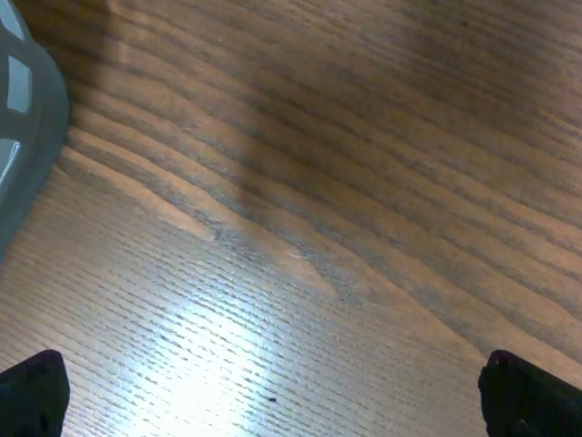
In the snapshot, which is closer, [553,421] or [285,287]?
[553,421]

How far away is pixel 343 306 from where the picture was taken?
0.634 feet

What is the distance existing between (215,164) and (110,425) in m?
0.136

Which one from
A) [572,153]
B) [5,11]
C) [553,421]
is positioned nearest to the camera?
[553,421]

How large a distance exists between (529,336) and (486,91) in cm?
10.7

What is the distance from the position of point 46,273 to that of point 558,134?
239 mm

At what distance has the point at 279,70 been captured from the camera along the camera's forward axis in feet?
0.625

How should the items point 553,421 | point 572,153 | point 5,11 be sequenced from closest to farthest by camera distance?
1. point 553,421
2. point 5,11
3. point 572,153

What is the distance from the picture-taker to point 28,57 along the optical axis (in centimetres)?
14.8

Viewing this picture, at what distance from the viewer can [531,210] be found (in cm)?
18.8

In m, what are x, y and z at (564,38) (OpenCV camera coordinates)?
(0.114, -0.075, 0.184)

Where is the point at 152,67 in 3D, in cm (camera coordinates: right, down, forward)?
(-6.3, -6.9, 19.3)

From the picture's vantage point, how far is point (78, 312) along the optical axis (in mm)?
199

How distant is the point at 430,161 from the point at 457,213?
25 mm

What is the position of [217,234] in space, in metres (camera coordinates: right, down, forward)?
(-0.034, 0.007, 0.194)

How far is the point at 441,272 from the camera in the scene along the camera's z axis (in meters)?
0.191

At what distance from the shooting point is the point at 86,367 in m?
0.200

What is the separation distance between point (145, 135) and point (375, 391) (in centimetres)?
15.7

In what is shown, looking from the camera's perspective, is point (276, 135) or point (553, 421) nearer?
point (553, 421)

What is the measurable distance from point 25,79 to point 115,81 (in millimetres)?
51

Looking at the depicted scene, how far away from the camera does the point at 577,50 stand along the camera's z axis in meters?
0.184

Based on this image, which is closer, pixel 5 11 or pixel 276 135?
pixel 5 11

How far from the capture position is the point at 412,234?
7.50 inches
